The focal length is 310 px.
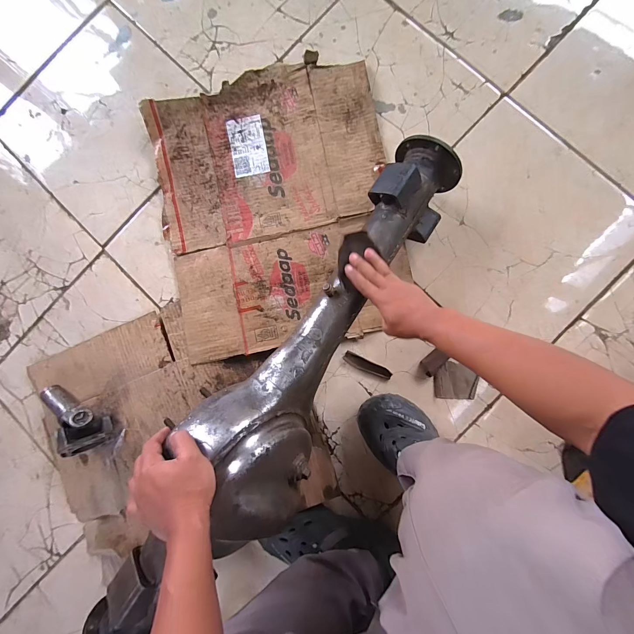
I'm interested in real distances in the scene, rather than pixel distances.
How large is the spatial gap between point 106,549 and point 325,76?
1.076 m

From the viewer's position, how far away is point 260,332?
625 mm

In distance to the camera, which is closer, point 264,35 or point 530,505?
point 530,505

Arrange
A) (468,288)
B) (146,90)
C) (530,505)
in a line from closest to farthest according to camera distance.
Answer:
(530,505) < (468,288) < (146,90)

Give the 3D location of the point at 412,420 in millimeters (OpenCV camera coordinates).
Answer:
(178, 192, 573)

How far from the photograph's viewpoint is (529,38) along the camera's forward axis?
625 millimetres

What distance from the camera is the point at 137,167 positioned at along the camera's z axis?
0.682m

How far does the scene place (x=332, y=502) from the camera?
0.622 m

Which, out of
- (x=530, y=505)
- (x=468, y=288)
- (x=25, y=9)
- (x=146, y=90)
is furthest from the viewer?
(x=25, y=9)

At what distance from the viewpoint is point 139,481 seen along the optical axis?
0.354m

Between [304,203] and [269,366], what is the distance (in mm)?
357

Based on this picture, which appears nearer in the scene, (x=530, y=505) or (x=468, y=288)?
(x=530, y=505)

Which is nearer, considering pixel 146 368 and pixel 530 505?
pixel 530 505

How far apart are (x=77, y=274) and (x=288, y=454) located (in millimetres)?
622

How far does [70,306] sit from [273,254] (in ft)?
1.555

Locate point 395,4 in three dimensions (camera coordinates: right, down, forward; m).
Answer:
(0.163, -0.651, 0.643)

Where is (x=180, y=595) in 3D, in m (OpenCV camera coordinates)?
(-0.121, 0.246, 0.272)

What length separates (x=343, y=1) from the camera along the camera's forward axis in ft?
2.148

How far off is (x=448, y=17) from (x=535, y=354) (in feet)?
2.397

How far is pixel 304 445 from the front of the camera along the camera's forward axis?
19.42 inches

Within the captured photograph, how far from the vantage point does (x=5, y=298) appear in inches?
27.91

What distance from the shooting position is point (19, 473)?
67.5cm

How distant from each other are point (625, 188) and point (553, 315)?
0.282m
